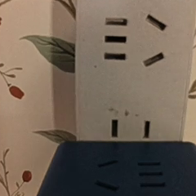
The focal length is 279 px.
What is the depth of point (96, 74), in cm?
10.1
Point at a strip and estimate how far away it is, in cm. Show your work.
Position in the image: (136, 30)
Endpoints: (76, 29), (194, 34)
Size in pixels = sqrt((194 - 76)^2 + (34 - 29)^2) = 118 px
True size: about 4.3 cm
Depth = focal length * true size / size in pixels = 279 * 4.3 / 118 = 10.2 cm
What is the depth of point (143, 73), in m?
0.102
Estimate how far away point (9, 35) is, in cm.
12.2
